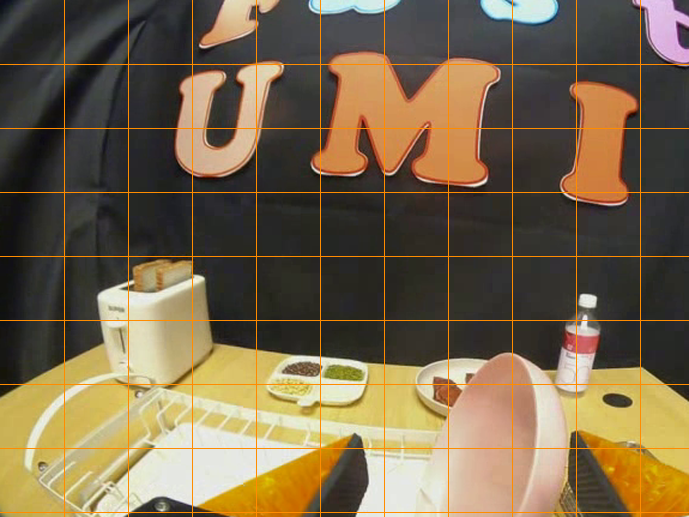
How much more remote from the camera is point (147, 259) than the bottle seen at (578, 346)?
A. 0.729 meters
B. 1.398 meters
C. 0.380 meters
C
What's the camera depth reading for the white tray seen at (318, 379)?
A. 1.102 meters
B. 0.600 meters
B
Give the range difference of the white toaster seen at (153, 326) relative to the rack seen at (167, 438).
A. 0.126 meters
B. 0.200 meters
A
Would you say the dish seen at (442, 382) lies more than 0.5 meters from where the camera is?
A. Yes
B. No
A
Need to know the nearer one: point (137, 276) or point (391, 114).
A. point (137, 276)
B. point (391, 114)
A
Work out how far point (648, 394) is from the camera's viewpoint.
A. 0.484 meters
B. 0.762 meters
A
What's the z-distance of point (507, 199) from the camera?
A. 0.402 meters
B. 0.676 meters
B
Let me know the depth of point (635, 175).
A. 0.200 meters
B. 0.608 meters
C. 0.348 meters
B
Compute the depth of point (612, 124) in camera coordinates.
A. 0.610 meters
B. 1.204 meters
A
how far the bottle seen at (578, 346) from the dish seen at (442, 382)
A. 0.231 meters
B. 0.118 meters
A
